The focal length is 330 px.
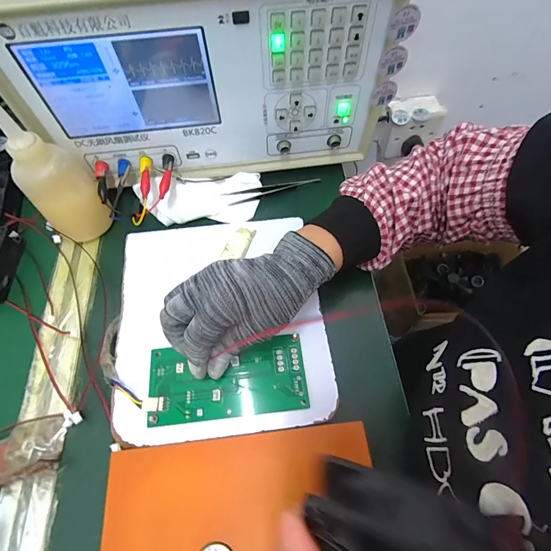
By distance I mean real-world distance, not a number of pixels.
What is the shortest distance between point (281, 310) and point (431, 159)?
0.211m

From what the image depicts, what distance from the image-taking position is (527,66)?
524 mm

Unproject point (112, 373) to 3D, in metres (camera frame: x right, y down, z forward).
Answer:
(-0.141, 0.085, 0.285)

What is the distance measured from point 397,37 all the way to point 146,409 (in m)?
0.383

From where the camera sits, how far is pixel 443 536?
11.0 centimetres

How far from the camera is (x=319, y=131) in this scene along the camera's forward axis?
0.371 m

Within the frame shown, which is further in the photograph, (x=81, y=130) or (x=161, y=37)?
(x=81, y=130)

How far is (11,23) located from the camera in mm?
252

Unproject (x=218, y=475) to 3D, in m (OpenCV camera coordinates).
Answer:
(-0.044, 0.153, 0.252)

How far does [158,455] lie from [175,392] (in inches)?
1.89

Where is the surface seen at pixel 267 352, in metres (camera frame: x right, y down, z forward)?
(-0.007, 0.069, 0.298)

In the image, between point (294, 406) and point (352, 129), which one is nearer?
point (294, 406)

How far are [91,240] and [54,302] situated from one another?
0.256 feet

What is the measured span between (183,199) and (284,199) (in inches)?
4.76

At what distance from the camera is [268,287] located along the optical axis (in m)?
0.254

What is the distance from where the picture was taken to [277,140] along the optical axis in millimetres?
374

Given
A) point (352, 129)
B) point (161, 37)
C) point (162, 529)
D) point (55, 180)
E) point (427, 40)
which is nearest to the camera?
point (162, 529)

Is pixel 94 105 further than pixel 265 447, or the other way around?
pixel 94 105

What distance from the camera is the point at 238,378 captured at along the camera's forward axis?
28.8cm

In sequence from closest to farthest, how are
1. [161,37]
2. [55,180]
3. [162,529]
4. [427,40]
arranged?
1. [162,529]
2. [161,37]
3. [55,180]
4. [427,40]

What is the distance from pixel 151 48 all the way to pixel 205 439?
33.0 cm

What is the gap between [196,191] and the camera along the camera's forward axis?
386mm

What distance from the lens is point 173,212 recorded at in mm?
377
